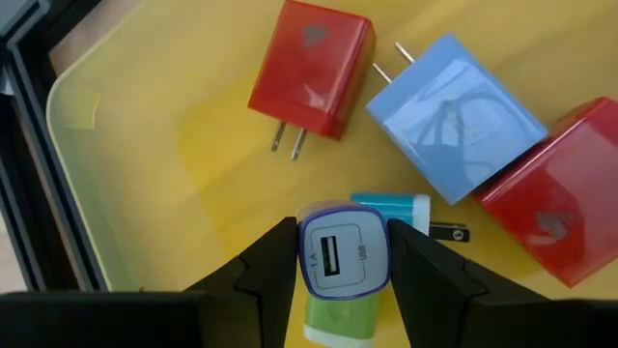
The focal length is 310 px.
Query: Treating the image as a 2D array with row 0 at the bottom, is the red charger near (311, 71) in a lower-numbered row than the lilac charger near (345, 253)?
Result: no
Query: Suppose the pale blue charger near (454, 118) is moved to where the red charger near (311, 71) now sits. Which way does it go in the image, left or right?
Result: left
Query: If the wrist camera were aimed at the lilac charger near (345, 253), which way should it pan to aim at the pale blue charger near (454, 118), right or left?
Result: right
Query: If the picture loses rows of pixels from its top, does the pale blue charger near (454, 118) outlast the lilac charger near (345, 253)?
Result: no
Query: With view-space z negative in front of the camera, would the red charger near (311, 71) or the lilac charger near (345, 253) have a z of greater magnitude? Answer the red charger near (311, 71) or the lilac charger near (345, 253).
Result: the red charger
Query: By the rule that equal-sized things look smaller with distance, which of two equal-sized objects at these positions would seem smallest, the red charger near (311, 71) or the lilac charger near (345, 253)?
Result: the red charger
